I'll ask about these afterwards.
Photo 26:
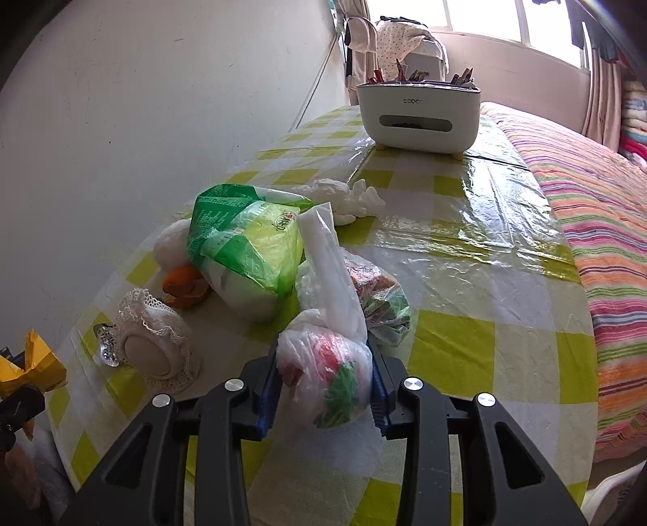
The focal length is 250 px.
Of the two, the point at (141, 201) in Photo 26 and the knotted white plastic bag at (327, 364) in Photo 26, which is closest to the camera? The knotted white plastic bag at (327, 364) in Photo 26
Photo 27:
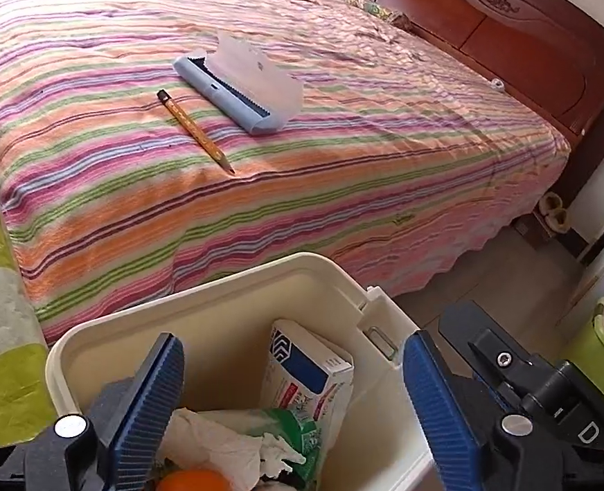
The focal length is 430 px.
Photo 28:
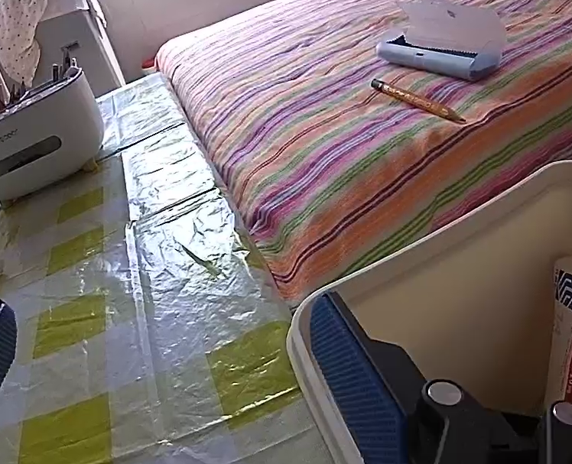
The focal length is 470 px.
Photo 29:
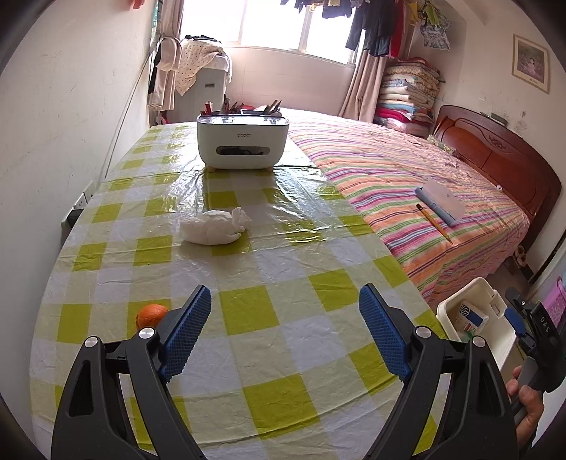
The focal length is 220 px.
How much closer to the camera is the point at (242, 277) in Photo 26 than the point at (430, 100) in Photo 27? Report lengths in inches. 28.4 inches
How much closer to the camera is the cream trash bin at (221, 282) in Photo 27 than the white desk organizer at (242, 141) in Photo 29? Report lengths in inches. 6.1 inches
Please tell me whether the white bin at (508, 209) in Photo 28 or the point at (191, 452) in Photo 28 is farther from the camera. The white bin at (508, 209) in Photo 28
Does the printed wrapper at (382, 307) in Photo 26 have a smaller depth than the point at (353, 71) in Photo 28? Yes
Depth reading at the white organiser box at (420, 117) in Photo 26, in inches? 11.6 inches
